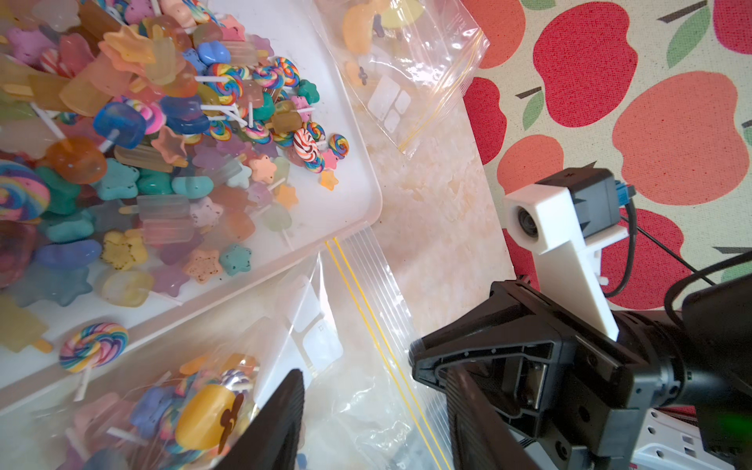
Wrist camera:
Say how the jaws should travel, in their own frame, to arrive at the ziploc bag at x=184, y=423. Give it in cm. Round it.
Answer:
9 centimetres left, 5 centimetres down, 1 centimetre forward.
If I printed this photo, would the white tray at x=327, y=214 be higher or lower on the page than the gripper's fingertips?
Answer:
The white tray at x=327, y=214 is higher in the photo.
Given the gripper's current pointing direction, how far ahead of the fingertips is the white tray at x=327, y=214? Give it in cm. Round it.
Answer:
19 centimetres.
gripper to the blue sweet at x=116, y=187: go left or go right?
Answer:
Left.
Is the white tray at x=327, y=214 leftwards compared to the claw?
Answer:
Yes.
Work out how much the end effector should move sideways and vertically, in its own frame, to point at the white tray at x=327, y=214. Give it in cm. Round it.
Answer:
5 centimetres left, 2 centimetres down.
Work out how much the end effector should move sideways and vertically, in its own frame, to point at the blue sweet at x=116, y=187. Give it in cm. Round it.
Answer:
14 centimetres left, 4 centimetres up.
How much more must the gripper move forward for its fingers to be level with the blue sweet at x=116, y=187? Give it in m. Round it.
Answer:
0.08 metres.
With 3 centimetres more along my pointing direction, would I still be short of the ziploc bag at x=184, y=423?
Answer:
No.
